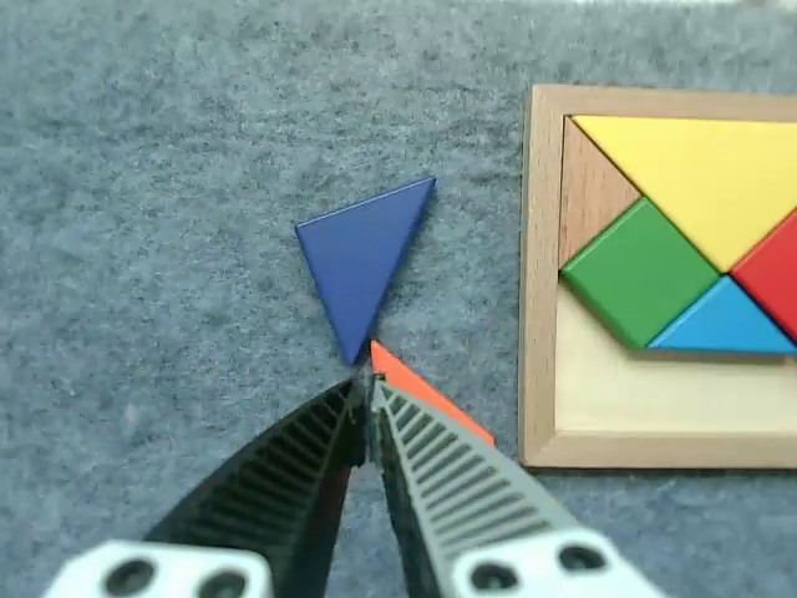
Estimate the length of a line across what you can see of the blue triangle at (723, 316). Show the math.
Physical size ≈ 2.3 cm
Edges: (722, 350), (726, 276)
Apparent size = sqrt((726 - 722)^2 + (350 - 276)^2) = 74 px
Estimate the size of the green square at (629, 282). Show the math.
Physical size ≈ 3.6 cm
Edges: (596, 313), (682, 234)
Apparent size = sqrt((682 - 596)^2 + (313 - 234)^2) = 117 px
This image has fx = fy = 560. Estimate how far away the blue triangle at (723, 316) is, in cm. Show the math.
Depth = focal length * physical size / apparent size = 560 * 2.3 / 74 = 17.4 cm
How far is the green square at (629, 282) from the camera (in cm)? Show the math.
Depth = focal length * physical size / apparent size = 560 * 3.6 / 117 = 17.2 cm
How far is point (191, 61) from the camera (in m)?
0.184
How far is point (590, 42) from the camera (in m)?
0.185
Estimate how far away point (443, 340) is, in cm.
18.3
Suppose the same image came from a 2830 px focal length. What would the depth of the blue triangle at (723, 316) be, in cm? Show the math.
Depth = focal length * physical size / apparent size = 2830 * 2.3 / 74 = 88.0 cm
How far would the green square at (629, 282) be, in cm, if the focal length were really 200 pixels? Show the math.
Depth = focal length * physical size / apparent size = 200 * 3.6 / 117 = 6.2 cm
